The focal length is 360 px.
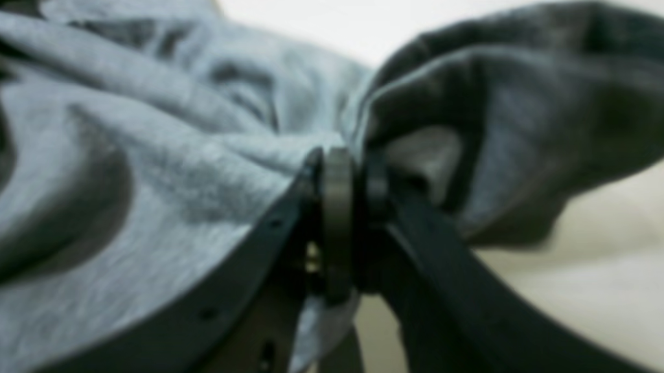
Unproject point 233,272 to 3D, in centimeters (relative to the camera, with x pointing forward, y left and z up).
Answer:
(6.8, 1.9, -1.6)

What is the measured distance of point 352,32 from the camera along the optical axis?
0.17 metres

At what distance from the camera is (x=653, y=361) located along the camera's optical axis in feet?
0.35

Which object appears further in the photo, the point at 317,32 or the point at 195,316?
the point at 317,32

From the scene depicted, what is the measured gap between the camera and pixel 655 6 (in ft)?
0.44

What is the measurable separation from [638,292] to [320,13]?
18.0cm

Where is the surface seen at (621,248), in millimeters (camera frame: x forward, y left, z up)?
(117, -101, -22)

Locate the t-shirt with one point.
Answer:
[95,153]

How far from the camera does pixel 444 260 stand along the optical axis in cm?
6.9

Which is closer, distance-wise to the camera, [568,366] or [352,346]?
[568,366]

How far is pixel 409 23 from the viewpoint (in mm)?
166

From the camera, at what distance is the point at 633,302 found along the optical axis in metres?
0.11

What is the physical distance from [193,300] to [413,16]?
15.8 cm

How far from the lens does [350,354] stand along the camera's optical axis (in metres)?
0.13

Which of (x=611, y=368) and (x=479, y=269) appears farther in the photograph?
(x=479, y=269)

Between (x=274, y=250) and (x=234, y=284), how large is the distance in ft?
0.04

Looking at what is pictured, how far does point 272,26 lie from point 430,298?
0.17m

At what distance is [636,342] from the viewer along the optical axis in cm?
10.9
